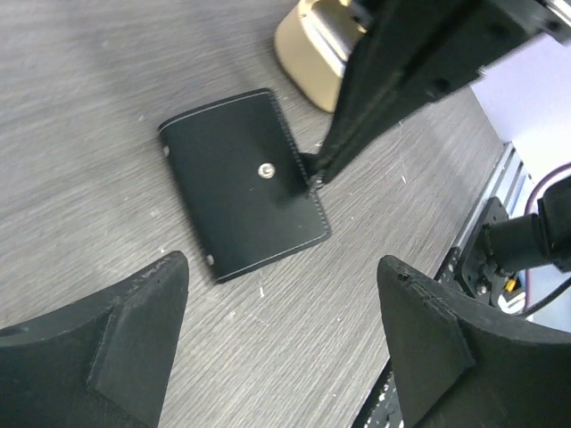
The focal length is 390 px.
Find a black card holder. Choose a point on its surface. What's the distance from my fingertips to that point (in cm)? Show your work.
Where the fingertips would meet: at (281, 262), depth ≈ 14.9 cm
Black card holder: at (250, 200), depth ≈ 23.2 cm
Ahead = object depth − fingertip depth = 23.2 − 14.9 = 8.3 cm
Right of the fingertips ≈ -2.0 cm
Down from the fingertips ≈ -2.8 cm
Straight-line distance = √(ahead² + right² + down²) = √(8.3² + (-2.0)² + (-2.8)²) = 9.0 cm
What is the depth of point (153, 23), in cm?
27.1
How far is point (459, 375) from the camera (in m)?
0.079
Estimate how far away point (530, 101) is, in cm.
64.2
